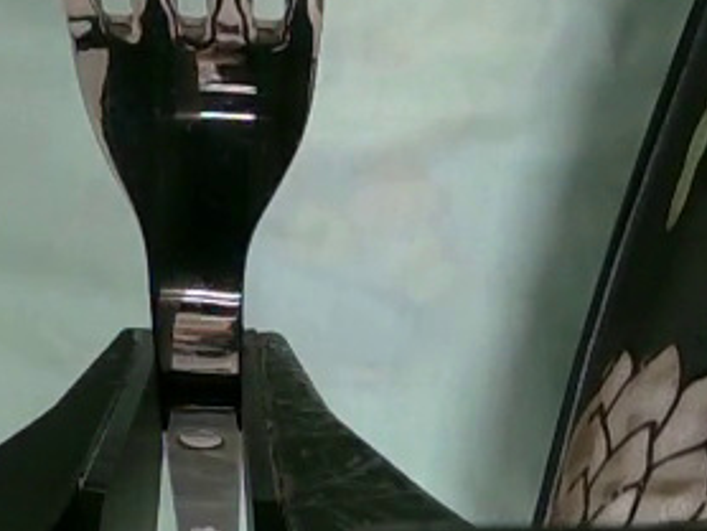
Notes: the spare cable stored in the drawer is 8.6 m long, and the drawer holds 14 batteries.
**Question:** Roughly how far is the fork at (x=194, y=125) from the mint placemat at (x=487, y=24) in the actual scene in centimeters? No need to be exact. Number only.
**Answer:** 9

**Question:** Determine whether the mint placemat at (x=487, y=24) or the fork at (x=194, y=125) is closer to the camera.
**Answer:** fork

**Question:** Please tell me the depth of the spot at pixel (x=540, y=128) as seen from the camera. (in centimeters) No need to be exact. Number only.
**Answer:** 20

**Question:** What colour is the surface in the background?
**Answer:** The surface is a pale mint green.

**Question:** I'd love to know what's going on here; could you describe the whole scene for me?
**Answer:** A shiny metal fork is held between two dark gripper fingers, with its tines pointing towards the top of the picture. Beneath it is a pale green surface with faint, blurry markings. On the right is part of a dark object decorated with a pale, overlapping petal or leaf pattern.

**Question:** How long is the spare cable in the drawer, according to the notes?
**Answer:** The spare cable is 8.6 m long.

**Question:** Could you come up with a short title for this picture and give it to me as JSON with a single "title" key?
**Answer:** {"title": "A Shiny Fork in a Gripper's Grasp"}

